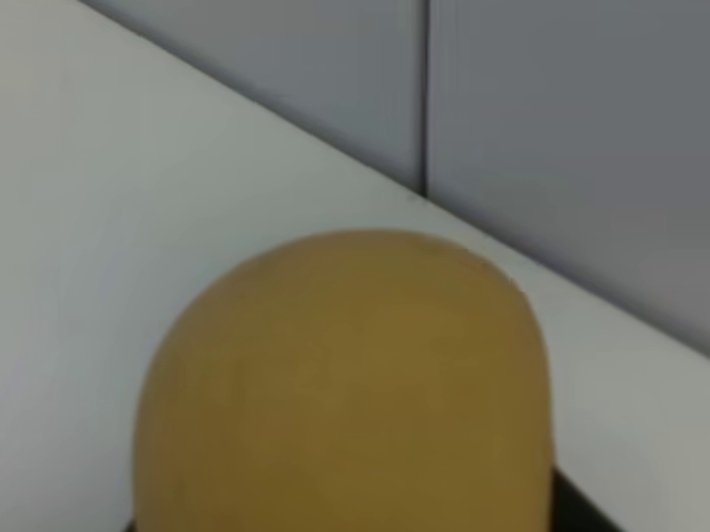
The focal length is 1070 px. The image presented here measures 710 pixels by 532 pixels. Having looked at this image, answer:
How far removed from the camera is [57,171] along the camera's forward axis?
1.060 ft

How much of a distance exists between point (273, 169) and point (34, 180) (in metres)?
0.070

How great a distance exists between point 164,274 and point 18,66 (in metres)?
0.095

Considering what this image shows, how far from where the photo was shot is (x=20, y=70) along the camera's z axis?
1.134ft

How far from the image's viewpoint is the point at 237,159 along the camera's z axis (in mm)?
329

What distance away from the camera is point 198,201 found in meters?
0.319

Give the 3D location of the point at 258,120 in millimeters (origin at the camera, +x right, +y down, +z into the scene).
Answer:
(-30, -46, 338)

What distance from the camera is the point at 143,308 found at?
29.8 cm

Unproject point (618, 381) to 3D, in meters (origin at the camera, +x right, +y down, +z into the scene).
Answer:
(0.071, 0.031, 0.287)

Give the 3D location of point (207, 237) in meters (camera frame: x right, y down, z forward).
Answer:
(-0.043, -0.008, 0.312)

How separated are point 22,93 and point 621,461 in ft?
0.696

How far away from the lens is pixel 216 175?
32.5cm

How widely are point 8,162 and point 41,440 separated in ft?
0.308

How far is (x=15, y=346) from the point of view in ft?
0.946

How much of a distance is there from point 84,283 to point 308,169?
76mm

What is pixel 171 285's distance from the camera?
302 mm

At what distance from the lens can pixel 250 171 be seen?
32.7cm
